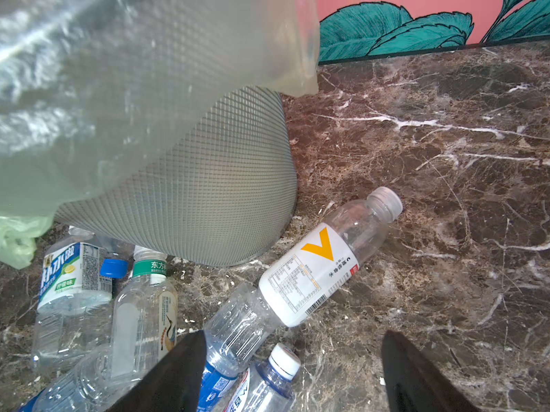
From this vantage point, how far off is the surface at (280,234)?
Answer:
0.328 m
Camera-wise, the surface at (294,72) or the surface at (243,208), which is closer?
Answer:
the surface at (294,72)
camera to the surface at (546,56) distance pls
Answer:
0.333 m
